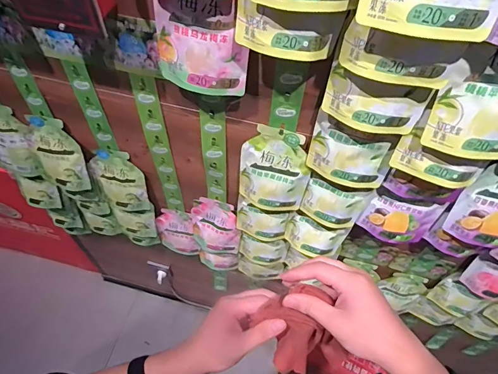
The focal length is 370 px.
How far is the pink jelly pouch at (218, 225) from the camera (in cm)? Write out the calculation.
Opposite edges: (215, 200), (215, 253)
Physical size ≈ 13.5 cm
Apparent size = 253 - 200 = 53 px
Depth = focal length · physical size / apparent size = 370 · 13.5 / 53 = 94.2 cm
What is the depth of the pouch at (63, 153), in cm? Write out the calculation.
Opposite edges: (38, 117), (81, 191)
Physical size ≈ 20.0 cm
Apparent size = √((81 - 38)² + (191 - 117)²) = 86 px
Depth = focal length · physical size / apparent size = 370 · 20.0 / 86 = 86.0 cm
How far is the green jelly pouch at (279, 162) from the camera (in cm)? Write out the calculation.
Opposite edges: (273, 127), (273, 211)
Physical size ≈ 15.5 cm
Apparent size = 211 - 127 = 84 px
Depth = focal length · physical size / apparent size = 370 · 15.5 / 84 = 68.3 cm
